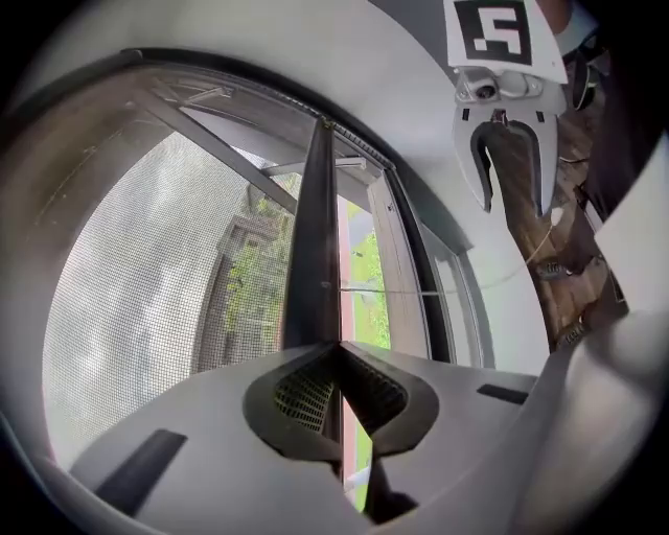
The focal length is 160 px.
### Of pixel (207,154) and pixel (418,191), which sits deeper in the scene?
pixel (418,191)

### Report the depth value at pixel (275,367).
2.6 inches

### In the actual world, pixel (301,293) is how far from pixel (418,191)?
23.5 inches

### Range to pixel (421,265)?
10.4 inches

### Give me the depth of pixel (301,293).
4.6 inches

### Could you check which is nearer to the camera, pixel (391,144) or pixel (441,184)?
pixel (391,144)

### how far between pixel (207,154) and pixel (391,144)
20.0 inches

